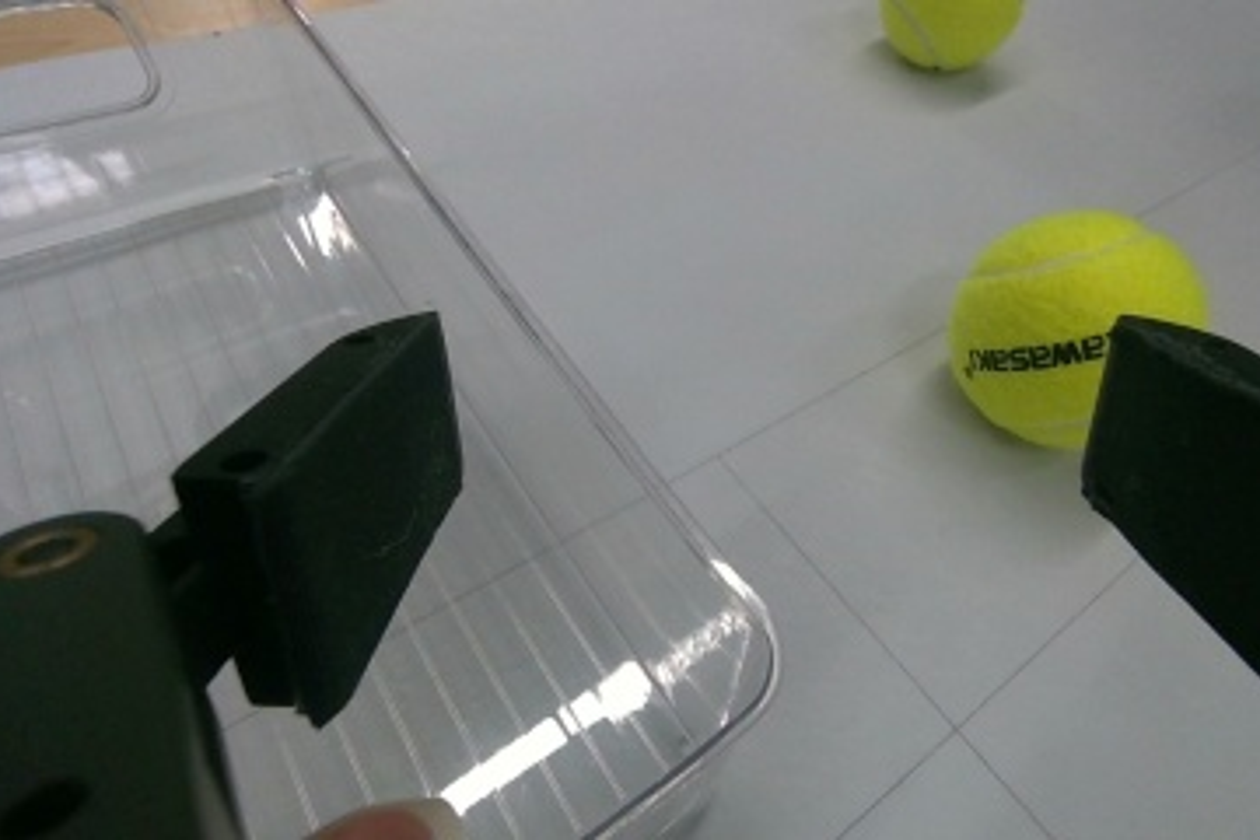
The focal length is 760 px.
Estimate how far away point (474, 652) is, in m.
0.173
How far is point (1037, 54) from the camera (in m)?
0.393
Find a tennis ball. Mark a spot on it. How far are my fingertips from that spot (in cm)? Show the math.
Where the fingertips would meet: at (757, 386), depth ≈ 10.8 cm
Tennis ball: at (1083, 267), depth ≈ 18.9 cm
Forward = object depth - fingertip depth = 18.9 - 10.8 = 8.1 cm
Right of the fingertips ≈ 8.5 cm
Down from the fingertips ≈ -3.3 cm
Distance = √(forward² + right² + down²) = √(8.1² + 8.5² + (-3.3)²) = 12.2 cm
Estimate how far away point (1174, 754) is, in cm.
17.5
